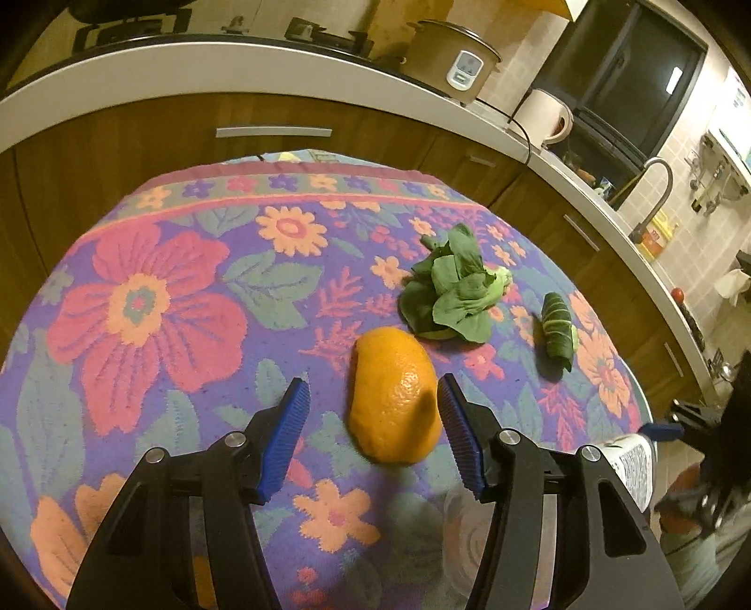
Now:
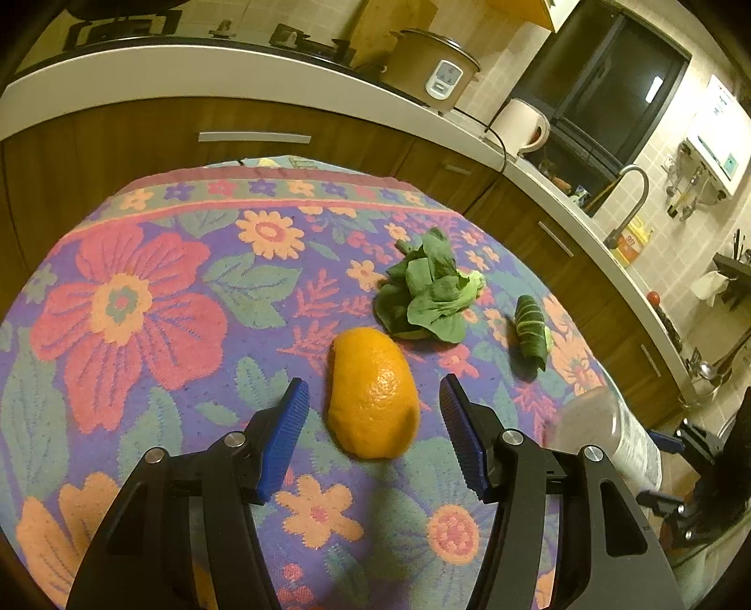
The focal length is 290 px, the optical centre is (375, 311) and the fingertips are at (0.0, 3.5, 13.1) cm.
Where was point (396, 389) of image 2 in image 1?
[419, 393]
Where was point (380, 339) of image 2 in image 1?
[404, 340]
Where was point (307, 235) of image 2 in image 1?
[329, 231]
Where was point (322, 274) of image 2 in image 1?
[345, 272]
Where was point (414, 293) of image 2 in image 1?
[440, 292]
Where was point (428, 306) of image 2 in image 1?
[454, 305]
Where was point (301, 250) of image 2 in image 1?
[323, 247]
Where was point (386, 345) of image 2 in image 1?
[410, 347]
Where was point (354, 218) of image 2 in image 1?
[377, 213]
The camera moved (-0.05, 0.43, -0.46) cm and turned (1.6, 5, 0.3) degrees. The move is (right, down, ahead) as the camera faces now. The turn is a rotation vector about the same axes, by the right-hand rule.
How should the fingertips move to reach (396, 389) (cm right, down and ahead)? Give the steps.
Same point in image 1: (419, 393)
Lens distortion: small
Without the rotation = (419, 393) rotated by (-1.6, -5, -0.3) degrees = (394, 401)
Disparity in y = 401 - 389 = 12 px
Pixels from centre = 401 - 311 = 90 px
Depth = (focal length · move down - pixels from centre · move ahead) / disparity = (290 · 0.43 - 90 · (-0.46)) / 12 = (124.7 - (-41.4)) / 12 = 166.1 / 12 = 13.8 cm
Right of the camera = (x - centre x) · depth / focal length = (396 - 375) · 13.8 / 290 = 1.0 cm
Down from the camera = (y - centre y) · depth / focal length = (389 - 311) · 13.8 / 290 = 3.7 cm
From the fingertips = (right, down, depth) - fingertips = (1.0, 3.7, 13.8) - (0.0, 3.5, 13.1) = (1.0, 0.2, 0.7) cm
Between the fingers? maybe
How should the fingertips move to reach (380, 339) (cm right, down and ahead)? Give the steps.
Same point in image 1: (404, 340)
Lens distortion: small
Without the rotation = (404, 340) rotated by (-1.6, -5, -0.3) degrees = (379, 348)
Disparity in y = 348 - 339 = 9 px, too small to triangulate
Depth ≈ 15.1 cm
Right of the camera = (x - centre x) · depth / focal length = (380 - 375) · 15.1 / 290 = 0.3 cm
Down from the camera = (y - centre y) · depth / focal length = (339 - 311) · 15.1 / 290 = 1.5 cm
From the fingertips = (right, down, depth) - fingertips = (0.3, 1.5, 15.1) - (0.0, 3.5, 13.1) = (0.3, -2.0, 2.0) cm
Between the fingers? no
